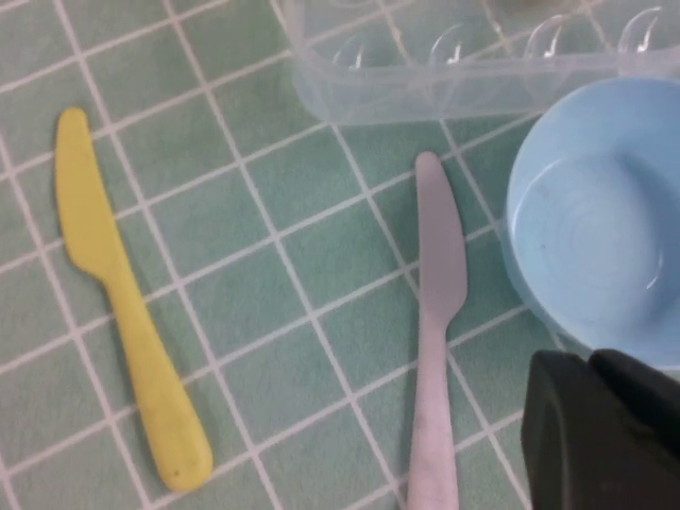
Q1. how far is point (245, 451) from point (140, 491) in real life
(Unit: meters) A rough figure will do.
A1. 0.05 m.

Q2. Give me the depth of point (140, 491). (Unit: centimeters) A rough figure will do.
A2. 27 cm.

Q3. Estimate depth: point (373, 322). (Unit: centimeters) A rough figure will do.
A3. 29 cm.

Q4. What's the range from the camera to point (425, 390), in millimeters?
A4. 284 mm.

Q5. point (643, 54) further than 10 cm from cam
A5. Yes.

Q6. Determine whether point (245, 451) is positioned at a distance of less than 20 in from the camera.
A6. Yes.

